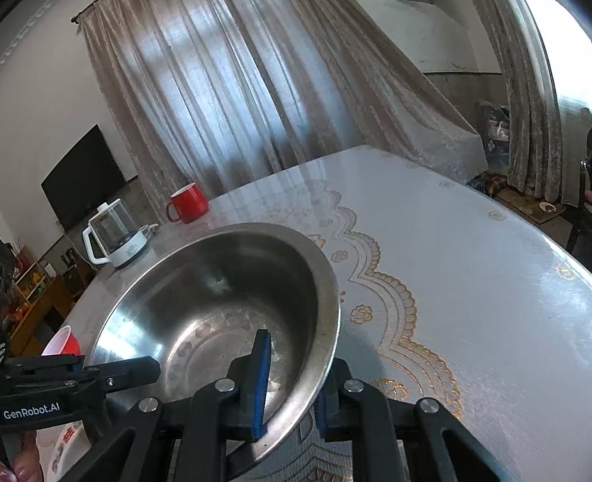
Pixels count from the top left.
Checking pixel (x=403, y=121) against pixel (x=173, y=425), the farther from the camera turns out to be pixel (x=403, y=121).
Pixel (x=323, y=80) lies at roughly one hundred thirty-nine centimetres from the camera.
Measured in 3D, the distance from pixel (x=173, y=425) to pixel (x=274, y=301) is eleven centimetres.
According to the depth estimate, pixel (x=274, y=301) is sixteen centimetres from the camera.
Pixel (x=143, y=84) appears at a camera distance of one hundred twenty-nine centimetres.
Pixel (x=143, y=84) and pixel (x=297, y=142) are one hundred twenty-three centimetres apart.
